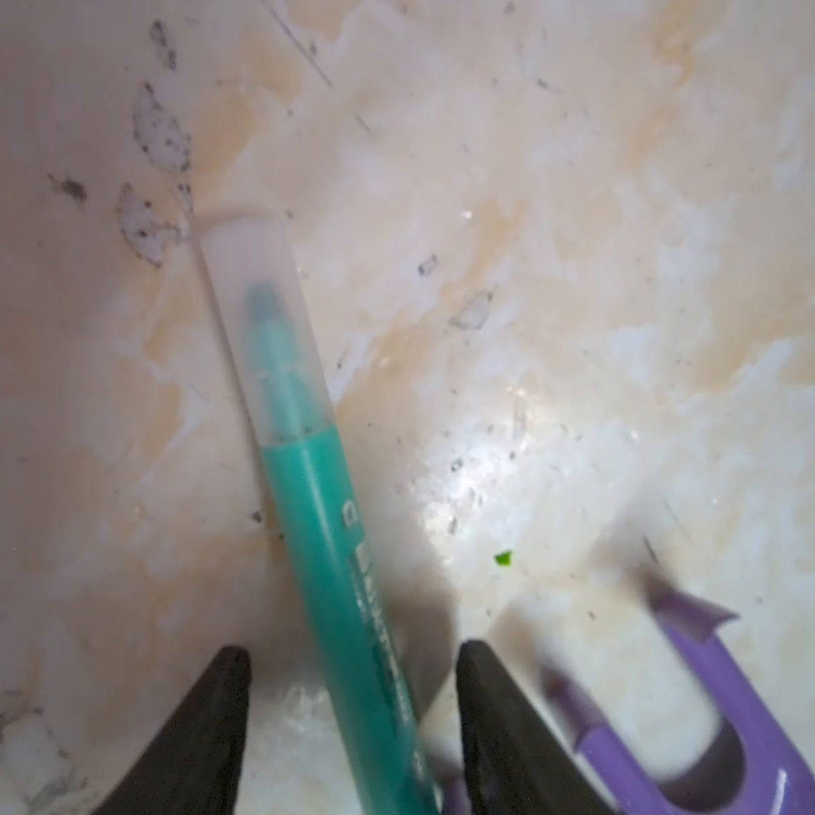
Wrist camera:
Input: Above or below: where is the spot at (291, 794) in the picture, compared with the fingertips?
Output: below
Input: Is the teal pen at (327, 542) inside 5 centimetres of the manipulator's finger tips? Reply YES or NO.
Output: YES
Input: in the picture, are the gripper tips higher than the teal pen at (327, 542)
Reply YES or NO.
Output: NO
